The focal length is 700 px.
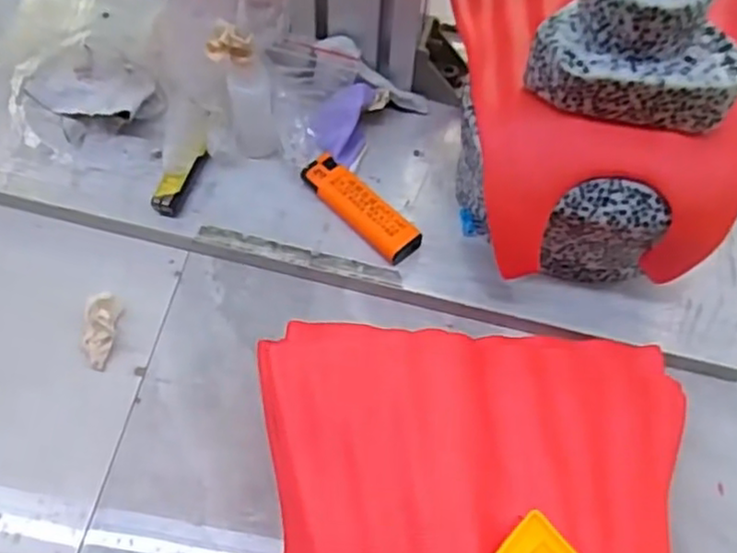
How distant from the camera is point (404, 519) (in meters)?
0.26

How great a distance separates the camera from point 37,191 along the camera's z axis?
0.42 m

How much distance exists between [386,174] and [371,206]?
0.131ft

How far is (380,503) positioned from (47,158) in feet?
0.98

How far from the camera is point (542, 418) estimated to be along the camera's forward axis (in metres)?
0.29

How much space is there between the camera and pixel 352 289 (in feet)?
1.29

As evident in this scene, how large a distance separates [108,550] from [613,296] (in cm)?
28.3

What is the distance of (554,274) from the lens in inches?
15.19

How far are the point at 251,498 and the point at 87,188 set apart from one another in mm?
212

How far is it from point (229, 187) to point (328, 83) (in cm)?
9.6

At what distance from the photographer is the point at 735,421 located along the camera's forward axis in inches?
14.09

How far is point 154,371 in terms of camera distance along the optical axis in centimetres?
36.1

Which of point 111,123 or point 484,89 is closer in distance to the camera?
point 484,89

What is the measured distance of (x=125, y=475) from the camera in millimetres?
332

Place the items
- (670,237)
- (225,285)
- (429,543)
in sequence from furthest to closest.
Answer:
1. (225,285)
2. (670,237)
3. (429,543)

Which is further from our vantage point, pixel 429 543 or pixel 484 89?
pixel 484 89

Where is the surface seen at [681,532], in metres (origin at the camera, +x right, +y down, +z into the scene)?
(0.148, 0.121, 0.332)

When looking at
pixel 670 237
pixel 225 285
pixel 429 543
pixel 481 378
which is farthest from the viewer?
pixel 225 285

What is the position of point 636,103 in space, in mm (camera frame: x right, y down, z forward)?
(121, -78, 317)

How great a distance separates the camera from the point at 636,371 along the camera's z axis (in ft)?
1.09

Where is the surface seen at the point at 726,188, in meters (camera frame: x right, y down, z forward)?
(0.173, -0.042, 0.339)

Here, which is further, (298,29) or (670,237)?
(298,29)

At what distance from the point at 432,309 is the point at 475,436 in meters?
0.11
